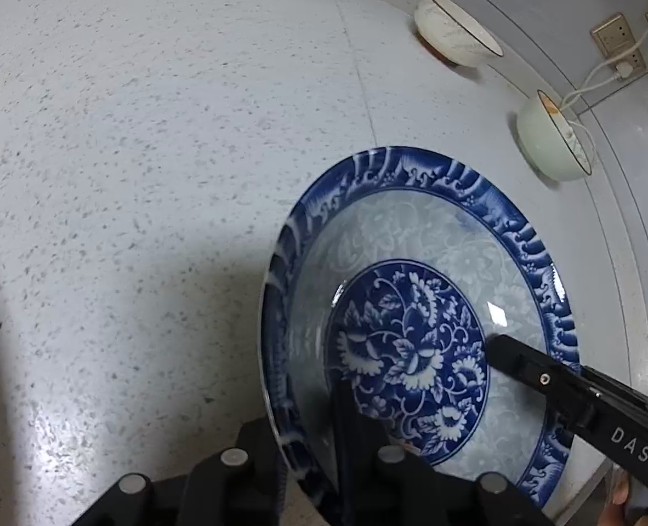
**Depth to the plate @ (x=404, y=329), please. A rough figure will do. Reply in plain English.**
Seen from the camera, the plate @ (x=404, y=329) lies at a depth of 143 millimetres.

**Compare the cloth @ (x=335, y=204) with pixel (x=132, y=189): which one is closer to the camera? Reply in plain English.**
I can't tell, because I don't see any cloth.

**Point to the speckled table, then give the depth in millimetres.**
(x=125, y=153), 117 millimetres

